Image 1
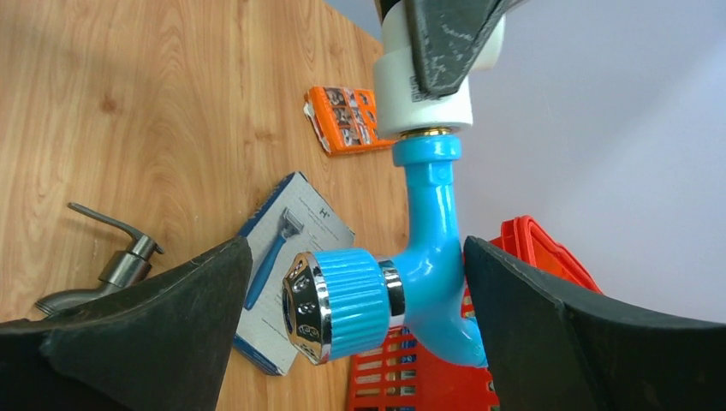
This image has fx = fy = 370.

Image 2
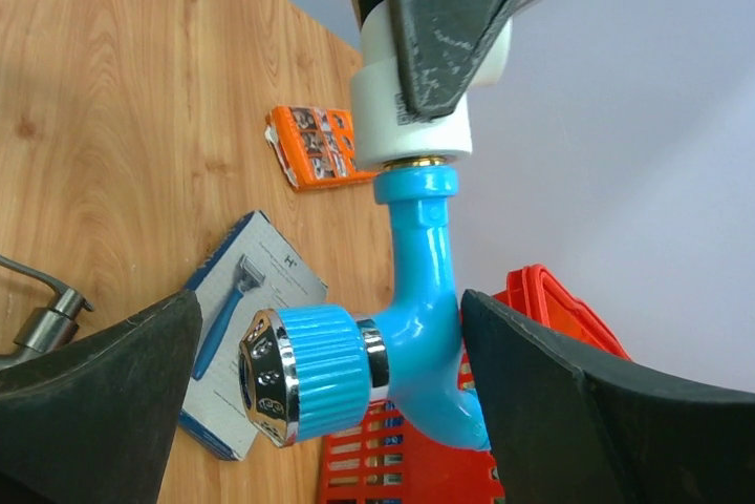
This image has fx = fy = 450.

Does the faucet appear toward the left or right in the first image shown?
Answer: Left.
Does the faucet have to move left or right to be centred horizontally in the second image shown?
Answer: Right.
